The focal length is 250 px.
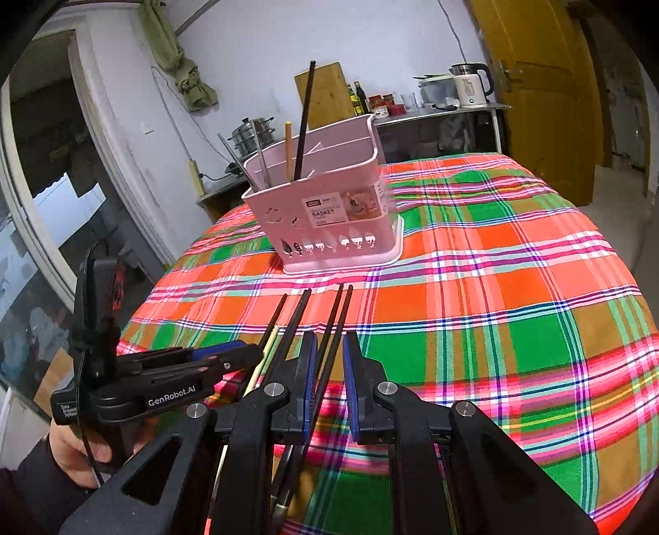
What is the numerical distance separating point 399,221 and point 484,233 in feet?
0.354

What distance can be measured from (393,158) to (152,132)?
1478 millimetres

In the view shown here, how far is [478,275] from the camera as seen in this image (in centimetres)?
19.5

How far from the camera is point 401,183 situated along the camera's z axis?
0.384 m

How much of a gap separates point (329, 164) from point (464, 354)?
214 millimetres

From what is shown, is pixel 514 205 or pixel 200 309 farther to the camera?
pixel 200 309

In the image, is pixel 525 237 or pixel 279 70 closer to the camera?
pixel 525 237

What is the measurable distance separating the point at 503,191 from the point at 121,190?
1.655 meters

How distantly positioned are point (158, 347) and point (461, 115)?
5.605 feet

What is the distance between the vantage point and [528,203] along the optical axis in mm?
233

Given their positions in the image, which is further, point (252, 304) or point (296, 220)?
point (252, 304)

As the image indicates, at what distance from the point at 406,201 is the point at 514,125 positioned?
1291 millimetres

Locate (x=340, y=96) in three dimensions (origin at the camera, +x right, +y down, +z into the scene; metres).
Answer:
(0.079, -1.099, 1.263)

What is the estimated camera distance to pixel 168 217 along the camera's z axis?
1197mm

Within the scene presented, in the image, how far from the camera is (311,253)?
28.3 cm

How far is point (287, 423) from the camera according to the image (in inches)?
2.60

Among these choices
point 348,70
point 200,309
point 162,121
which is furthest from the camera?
point 348,70

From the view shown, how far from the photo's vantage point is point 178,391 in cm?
12.1

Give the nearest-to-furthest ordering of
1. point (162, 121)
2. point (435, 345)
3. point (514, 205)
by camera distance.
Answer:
point (435, 345)
point (514, 205)
point (162, 121)

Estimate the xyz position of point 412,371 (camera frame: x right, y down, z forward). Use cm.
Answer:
(5.8, 6.5, 15.9)

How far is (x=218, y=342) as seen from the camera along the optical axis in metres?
0.257

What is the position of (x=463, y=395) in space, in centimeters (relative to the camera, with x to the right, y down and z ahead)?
(8.5, 7.4, 13.0)

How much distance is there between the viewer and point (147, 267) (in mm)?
1866
